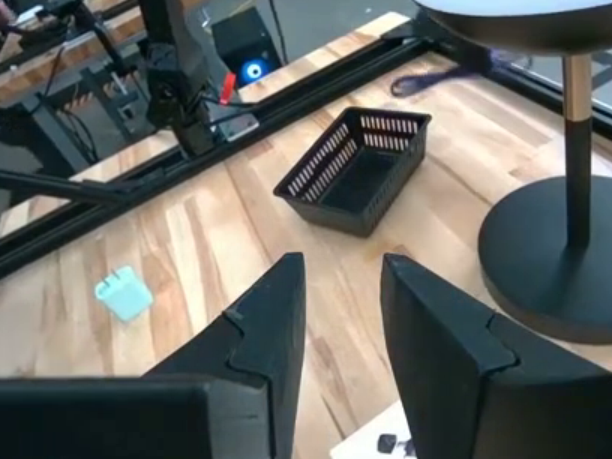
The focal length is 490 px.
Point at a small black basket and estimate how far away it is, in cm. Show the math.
Position in the image: (345, 180)
Opposite edges: (313, 222), (404, 113)
Span in pixels = sqrt((404 - 313)^2 + (222 - 113)^2) = 142 px
Real span ≈ 16.1 cm
Depth = focal length * real span / span in pixels = 490 * 16.1 / 142 = 55.6 cm
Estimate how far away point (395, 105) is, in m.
0.649
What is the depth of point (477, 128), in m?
0.557
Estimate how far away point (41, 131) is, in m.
1.629
